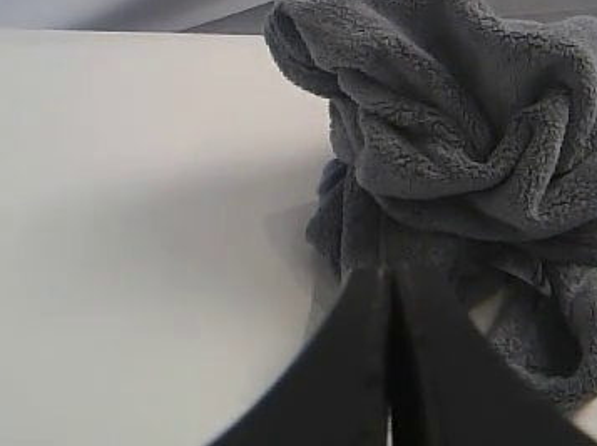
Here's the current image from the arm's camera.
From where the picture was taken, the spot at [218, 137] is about 22.5 in away.
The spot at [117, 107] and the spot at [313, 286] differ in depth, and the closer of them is the spot at [313, 286].
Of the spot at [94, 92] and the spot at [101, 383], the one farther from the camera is the spot at [94, 92].
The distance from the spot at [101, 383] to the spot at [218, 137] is 8.7 in.
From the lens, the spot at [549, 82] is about 14.6 in away.
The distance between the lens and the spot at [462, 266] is 15.8 in.
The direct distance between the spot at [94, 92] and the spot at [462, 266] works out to 13.9 in.
